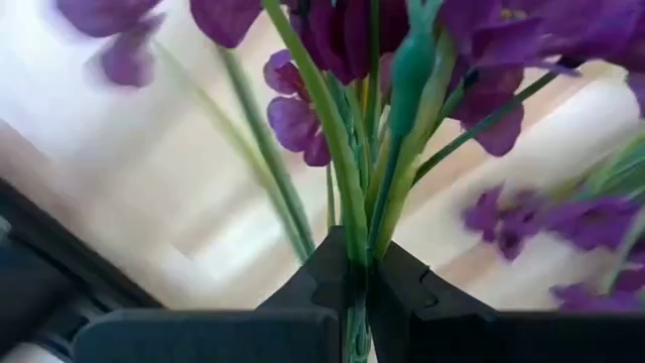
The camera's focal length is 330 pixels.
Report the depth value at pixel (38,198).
0.210 meters.
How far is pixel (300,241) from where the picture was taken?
0.216 meters.
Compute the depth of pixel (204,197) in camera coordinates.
0.208 meters.
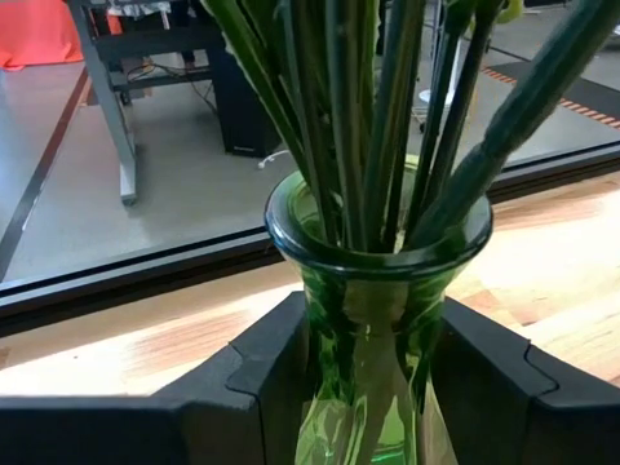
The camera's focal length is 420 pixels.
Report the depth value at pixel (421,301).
0.074 meters.
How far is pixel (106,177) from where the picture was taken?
2.170 meters.
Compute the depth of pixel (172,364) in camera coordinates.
0.196 meters.
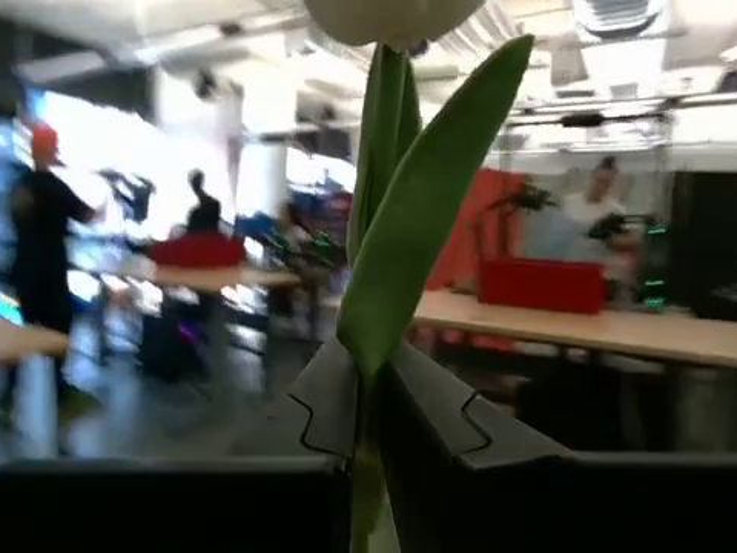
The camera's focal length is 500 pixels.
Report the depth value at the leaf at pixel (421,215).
0.088 meters.
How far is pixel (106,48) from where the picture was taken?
3.976 meters.
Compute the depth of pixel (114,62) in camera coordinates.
4.001 meters.
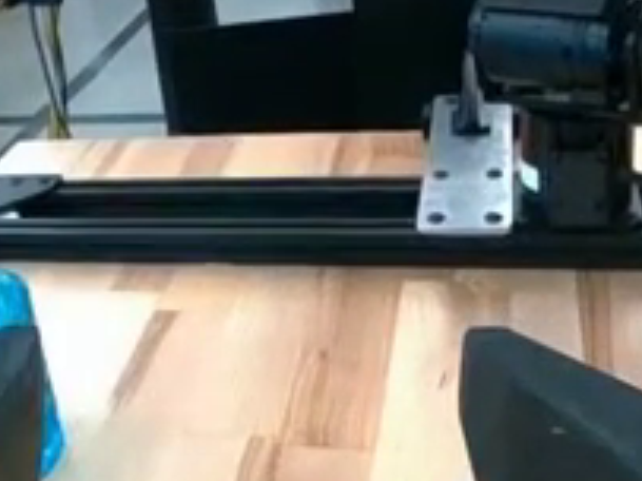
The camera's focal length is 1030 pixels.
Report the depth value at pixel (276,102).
1.498 meters.
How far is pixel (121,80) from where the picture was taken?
3.232 meters.
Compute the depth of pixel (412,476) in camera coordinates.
0.437 meters.
